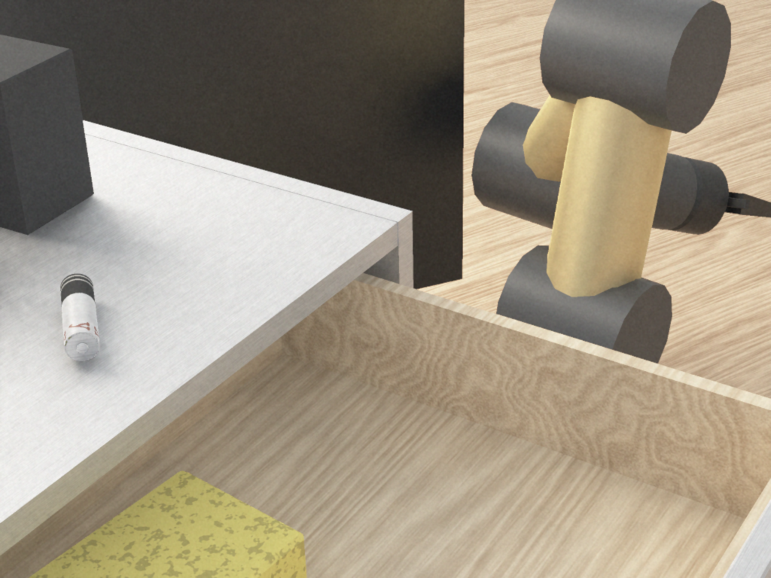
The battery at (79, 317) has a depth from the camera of 55.1 cm.
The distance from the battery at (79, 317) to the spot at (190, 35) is 61.6 cm.
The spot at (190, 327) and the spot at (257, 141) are 64.2 cm apart.
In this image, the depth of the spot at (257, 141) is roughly 119.4 cm.
